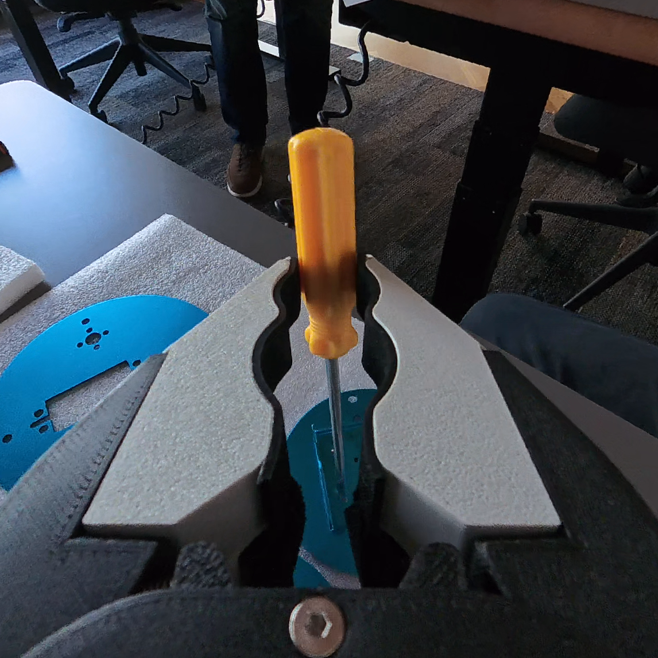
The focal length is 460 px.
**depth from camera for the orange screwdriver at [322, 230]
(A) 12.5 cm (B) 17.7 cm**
A

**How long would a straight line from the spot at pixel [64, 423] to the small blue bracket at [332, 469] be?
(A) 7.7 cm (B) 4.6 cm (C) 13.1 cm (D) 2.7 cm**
C

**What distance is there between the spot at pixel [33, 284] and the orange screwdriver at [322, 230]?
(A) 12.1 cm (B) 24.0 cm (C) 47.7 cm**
B

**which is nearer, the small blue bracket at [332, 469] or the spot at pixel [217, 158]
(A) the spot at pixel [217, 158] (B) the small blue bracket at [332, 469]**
B

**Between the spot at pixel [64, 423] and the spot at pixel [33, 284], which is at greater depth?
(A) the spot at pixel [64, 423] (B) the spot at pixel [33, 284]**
B

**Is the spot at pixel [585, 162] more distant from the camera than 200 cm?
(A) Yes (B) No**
B

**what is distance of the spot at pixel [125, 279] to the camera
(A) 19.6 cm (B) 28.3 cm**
B

